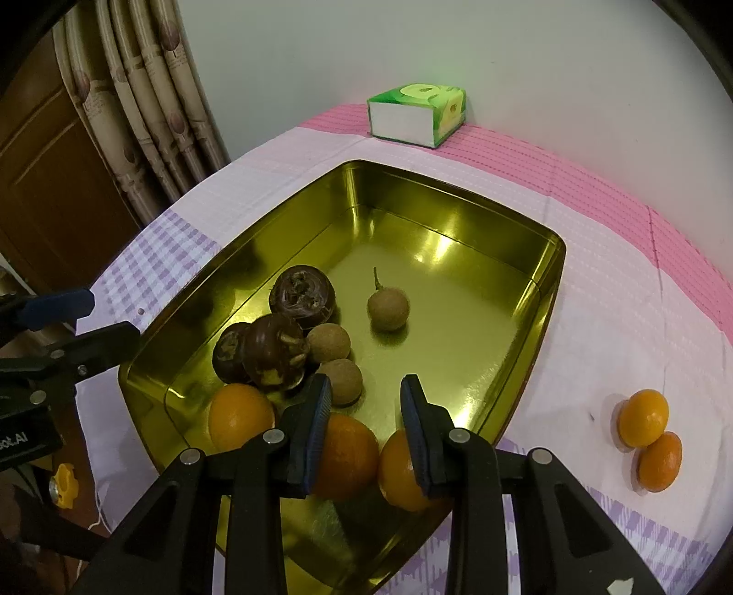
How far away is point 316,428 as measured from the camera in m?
0.09

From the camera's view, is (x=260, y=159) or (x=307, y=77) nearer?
(x=260, y=159)

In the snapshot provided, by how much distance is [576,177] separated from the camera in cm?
25.6

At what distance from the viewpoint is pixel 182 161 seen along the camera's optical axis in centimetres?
76.0

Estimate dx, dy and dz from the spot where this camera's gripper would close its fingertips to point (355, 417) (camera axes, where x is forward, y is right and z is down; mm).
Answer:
(14, -6, 20)

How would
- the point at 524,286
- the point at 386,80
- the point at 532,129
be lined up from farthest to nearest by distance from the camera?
the point at 386,80 > the point at 532,129 > the point at 524,286

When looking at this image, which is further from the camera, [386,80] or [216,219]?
[386,80]

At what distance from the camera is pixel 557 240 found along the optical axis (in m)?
0.14

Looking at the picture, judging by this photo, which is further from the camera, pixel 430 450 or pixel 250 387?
pixel 250 387

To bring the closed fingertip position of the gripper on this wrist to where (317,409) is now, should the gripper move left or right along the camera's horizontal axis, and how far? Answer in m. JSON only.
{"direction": "left", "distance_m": 0.017}

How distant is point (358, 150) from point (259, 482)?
348mm

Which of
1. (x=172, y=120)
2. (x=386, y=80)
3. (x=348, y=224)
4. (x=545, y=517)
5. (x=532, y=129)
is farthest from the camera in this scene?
(x=172, y=120)

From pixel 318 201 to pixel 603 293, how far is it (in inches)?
9.36

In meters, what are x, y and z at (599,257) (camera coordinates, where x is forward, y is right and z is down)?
(0.184, 0.211, -0.048)

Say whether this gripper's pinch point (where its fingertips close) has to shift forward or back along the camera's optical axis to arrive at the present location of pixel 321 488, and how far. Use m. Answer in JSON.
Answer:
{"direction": "back", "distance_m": 0.030}

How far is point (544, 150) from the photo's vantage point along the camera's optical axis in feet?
0.96

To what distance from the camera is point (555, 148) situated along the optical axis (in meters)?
0.28

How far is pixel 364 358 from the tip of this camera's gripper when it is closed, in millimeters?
33

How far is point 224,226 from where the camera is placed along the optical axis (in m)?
0.25

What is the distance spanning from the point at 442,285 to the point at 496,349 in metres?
0.06

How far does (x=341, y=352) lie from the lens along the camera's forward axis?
0.489 feet

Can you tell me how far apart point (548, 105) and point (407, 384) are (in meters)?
0.41

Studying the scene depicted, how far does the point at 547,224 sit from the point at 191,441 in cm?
32.8

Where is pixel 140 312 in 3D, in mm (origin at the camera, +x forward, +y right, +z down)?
(204, -210, 2)

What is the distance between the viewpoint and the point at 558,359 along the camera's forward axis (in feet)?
0.47

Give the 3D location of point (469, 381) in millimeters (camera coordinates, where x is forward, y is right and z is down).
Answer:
(146, 59, 40)

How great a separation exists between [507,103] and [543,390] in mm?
384
